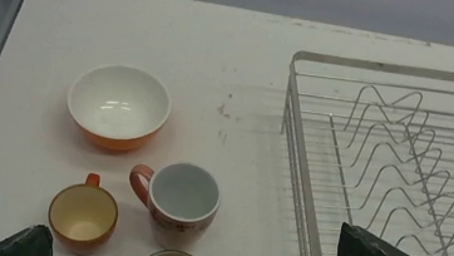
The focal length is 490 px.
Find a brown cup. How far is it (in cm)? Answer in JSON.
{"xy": [82, 213], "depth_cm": 50.0}
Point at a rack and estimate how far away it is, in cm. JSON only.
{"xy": [448, 163], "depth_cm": 66.8}
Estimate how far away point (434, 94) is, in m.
0.75
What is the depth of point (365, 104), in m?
0.71
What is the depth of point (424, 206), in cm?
61.5
